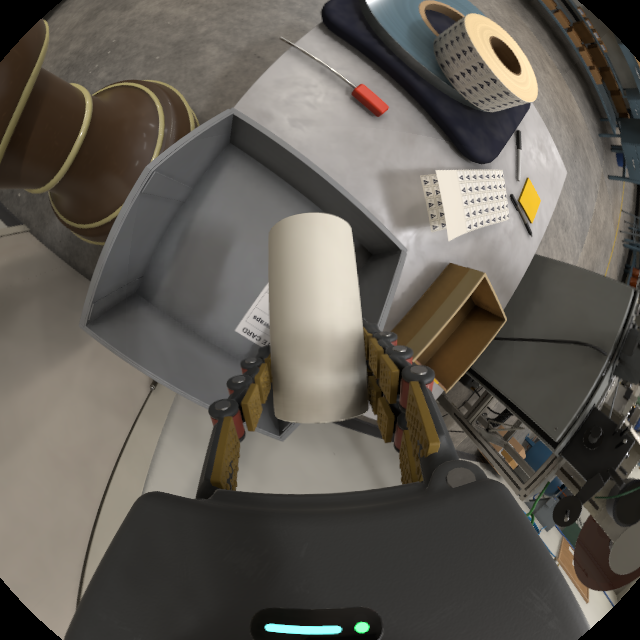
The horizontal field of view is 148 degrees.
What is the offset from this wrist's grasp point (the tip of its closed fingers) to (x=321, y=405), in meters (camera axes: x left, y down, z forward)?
(-0.002, 0.016, -0.035)

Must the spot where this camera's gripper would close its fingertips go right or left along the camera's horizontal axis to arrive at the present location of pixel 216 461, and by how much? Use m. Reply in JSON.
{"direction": "left", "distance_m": 0.035}

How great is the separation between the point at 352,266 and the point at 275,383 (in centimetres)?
9.0

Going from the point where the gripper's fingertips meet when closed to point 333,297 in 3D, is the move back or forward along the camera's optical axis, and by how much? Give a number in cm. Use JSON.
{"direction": "back", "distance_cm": 2.2}

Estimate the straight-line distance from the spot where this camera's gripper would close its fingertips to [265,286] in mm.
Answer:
234

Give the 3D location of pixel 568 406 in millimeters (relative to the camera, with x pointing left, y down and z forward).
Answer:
(-539, 188, 318)

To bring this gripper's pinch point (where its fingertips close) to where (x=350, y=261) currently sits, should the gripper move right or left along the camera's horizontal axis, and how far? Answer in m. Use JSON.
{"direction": "right", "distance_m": 0.021}

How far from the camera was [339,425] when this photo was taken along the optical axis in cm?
100.1

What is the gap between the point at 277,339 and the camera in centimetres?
14.8

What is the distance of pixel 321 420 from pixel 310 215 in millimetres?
126

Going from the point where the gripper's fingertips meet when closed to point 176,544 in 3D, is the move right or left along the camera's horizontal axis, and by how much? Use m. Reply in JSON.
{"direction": "left", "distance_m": 0.026}

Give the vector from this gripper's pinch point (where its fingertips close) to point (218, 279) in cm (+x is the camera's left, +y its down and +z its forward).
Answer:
(15.3, -9.2, 18.3)

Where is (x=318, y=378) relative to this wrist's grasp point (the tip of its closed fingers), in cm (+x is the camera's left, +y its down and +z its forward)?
(0.0, 0.1, -3.2)

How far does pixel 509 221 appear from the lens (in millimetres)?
421

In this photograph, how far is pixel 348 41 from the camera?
22.0 cm

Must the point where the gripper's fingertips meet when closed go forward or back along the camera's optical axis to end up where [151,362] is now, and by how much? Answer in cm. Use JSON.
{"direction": "forward", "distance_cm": 8.0}

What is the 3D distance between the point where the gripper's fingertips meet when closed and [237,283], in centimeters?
24.5

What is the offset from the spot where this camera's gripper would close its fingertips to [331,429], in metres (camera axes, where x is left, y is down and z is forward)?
(-0.048, 0.413, 0.771)

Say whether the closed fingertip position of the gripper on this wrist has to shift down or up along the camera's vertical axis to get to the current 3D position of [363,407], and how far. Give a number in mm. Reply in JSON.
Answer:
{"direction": "down", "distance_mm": 23}

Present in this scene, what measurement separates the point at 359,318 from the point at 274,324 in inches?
2.12
